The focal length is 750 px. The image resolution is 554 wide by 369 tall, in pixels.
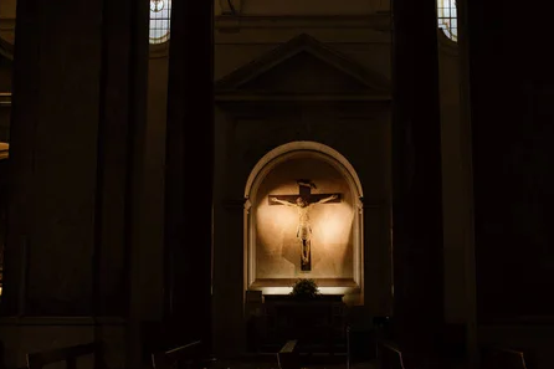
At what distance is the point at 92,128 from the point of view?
9.54 metres

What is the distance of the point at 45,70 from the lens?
9776mm

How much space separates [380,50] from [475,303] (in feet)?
36.5

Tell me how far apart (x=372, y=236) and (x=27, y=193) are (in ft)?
31.8

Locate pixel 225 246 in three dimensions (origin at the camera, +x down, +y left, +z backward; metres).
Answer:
(1.47, 1.21, -17.64)

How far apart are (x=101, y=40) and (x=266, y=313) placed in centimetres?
925

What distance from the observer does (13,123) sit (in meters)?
9.77

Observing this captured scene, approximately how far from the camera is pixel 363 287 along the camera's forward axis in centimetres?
1738

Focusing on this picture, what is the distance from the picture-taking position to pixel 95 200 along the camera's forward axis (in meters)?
9.39

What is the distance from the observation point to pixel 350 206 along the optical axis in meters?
18.8

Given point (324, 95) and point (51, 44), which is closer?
point (51, 44)

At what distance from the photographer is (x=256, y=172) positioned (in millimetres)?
18381

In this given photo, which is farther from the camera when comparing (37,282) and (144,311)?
(144,311)

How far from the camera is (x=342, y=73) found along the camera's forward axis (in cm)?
1780

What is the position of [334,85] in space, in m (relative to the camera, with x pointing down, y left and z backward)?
(-2.37, -1.38, -17.83)

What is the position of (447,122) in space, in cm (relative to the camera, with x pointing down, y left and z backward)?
(-151, -414, -1804)

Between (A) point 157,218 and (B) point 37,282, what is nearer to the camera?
(B) point 37,282

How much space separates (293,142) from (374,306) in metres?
4.32

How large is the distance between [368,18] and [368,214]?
4967 millimetres

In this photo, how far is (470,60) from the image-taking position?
8882 millimetres

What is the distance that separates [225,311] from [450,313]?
521 cm
